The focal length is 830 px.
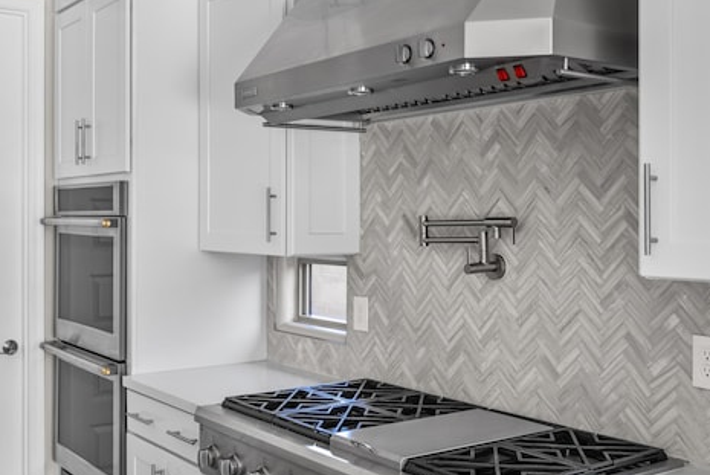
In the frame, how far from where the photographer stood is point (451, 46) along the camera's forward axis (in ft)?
5.61

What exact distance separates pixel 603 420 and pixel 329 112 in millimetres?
1076

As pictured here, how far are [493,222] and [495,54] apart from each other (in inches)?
28.9

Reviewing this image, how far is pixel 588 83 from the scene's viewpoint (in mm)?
1887

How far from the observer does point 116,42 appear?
3.00m

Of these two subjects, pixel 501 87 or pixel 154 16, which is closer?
pixel 501 87

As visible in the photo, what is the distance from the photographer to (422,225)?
250cm

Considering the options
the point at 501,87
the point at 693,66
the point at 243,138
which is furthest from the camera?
the point at 243,138

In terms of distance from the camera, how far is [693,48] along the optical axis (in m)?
1.54

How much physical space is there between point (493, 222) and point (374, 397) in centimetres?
63

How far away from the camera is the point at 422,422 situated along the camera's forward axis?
84.8 inches

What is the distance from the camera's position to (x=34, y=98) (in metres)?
3.54

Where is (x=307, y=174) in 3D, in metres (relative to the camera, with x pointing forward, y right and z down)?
(2.67, -0.15, -0.20)

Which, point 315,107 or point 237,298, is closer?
point 315,107

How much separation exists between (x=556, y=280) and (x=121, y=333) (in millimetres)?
1572

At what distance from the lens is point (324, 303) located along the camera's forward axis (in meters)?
3.14

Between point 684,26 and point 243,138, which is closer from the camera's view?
point 684,26

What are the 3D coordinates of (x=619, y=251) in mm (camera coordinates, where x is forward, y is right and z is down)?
(2038, 633, 33)

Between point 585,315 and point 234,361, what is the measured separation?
1.49m

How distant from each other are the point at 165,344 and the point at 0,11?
65.3 inches

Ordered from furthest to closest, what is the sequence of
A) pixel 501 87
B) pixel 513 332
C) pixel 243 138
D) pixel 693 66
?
pixel 243 138 → pixel 513 332 → pixel 501 87 → pixel 693 66

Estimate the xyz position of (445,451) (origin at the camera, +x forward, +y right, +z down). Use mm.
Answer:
(1884, 202, 480)

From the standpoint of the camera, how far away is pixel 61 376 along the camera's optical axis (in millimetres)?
3504
